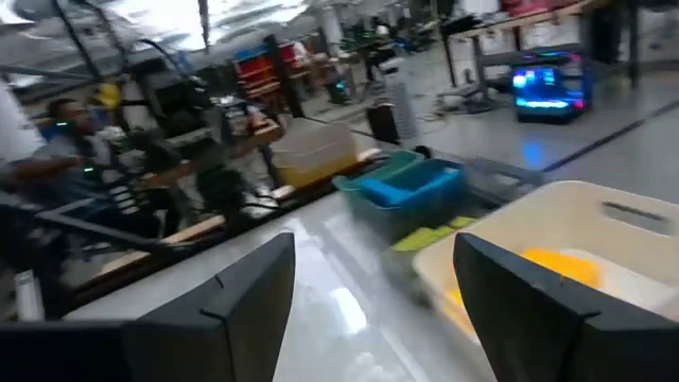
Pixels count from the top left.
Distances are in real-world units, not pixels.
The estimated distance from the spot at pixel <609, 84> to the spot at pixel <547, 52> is 0.7 m.
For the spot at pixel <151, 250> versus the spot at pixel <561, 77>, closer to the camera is the spot at pixel <151, 250>.
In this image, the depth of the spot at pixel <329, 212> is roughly 0.7 m.
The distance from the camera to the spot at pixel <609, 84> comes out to 2.9 m.
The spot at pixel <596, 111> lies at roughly 2.6 m from the camera.
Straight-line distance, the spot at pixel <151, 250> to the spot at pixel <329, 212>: 0.4 m.
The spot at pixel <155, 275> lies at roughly 0.7 m from the camera.
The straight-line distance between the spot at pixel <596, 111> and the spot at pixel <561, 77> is 0.4 m.
